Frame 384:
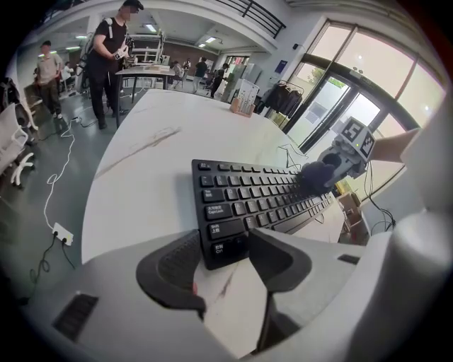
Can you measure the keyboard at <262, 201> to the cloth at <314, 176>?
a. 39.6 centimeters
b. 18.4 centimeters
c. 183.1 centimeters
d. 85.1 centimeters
b.
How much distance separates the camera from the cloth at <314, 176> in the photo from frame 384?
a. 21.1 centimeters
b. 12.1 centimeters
a.
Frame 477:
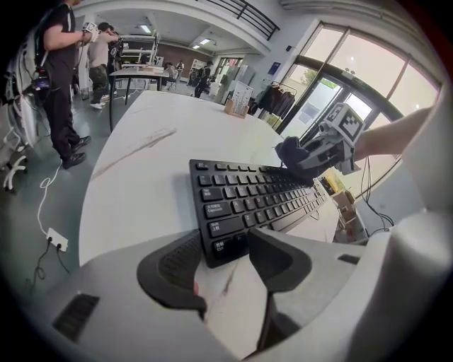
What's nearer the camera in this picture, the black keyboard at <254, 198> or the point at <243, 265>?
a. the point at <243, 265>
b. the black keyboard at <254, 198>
a.
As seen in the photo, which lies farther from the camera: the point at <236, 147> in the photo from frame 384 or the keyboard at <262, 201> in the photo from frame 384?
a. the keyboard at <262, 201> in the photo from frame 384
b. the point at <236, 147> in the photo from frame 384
b.
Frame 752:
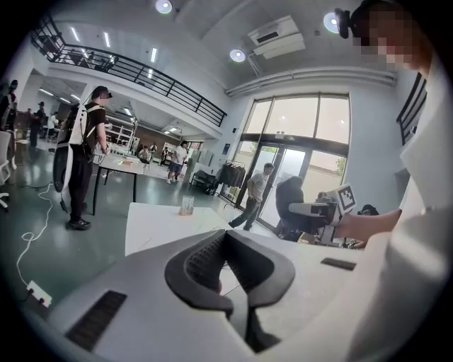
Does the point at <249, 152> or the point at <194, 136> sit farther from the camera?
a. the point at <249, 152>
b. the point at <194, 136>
b.
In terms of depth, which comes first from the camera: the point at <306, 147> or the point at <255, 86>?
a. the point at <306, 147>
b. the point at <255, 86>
a.
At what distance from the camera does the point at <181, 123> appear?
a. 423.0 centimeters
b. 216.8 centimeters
a.
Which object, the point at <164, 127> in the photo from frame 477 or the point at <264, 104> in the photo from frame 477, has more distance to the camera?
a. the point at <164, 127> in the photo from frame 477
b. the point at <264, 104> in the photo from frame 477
b.
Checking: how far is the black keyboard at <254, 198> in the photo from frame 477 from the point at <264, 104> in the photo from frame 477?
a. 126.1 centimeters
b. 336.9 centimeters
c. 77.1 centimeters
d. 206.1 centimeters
b.
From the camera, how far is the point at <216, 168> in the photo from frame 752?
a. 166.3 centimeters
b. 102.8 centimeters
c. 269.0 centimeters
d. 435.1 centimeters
d.
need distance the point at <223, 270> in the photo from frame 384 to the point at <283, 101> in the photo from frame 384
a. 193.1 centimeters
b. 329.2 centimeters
b.
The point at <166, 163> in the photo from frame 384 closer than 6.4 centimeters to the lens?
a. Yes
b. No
b.
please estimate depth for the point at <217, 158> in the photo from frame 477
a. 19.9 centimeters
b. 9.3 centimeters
a.
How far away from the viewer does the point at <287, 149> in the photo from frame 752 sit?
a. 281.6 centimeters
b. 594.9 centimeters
a.
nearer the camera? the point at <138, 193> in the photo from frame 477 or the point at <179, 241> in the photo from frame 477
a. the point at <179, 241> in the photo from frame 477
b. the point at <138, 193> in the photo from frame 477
a.
